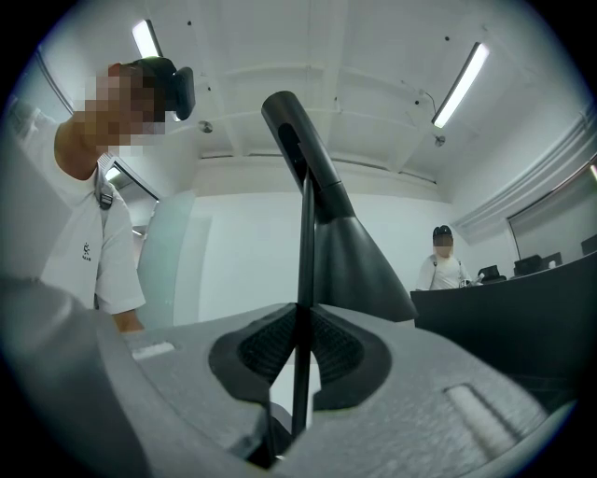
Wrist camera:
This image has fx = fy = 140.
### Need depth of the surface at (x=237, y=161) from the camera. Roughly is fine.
238 cm

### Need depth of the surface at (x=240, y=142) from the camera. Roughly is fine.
220 cm

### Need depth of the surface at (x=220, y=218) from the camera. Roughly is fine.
179 cm

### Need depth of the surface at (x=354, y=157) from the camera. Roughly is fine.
241 cm

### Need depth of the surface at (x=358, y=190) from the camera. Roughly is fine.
218 cm

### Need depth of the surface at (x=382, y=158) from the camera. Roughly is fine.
238 cm

